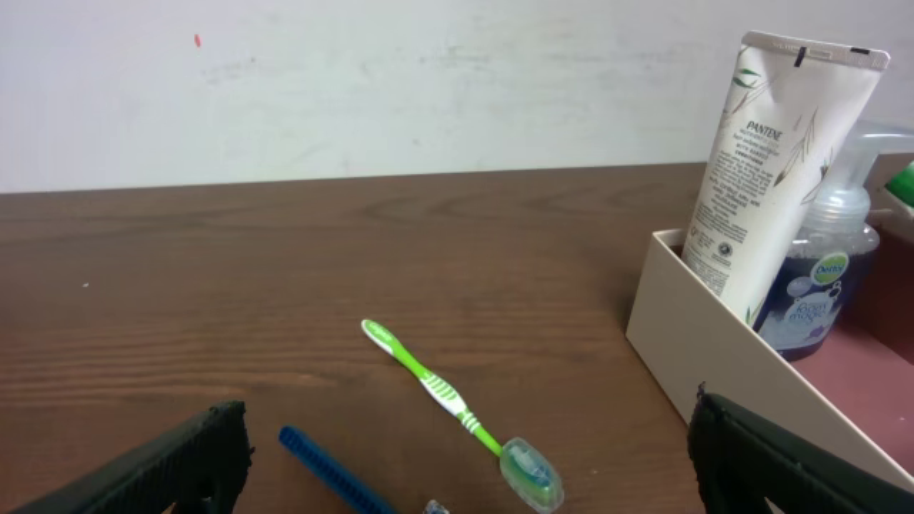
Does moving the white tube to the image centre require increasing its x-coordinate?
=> No.
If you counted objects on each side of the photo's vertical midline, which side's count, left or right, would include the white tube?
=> Right.
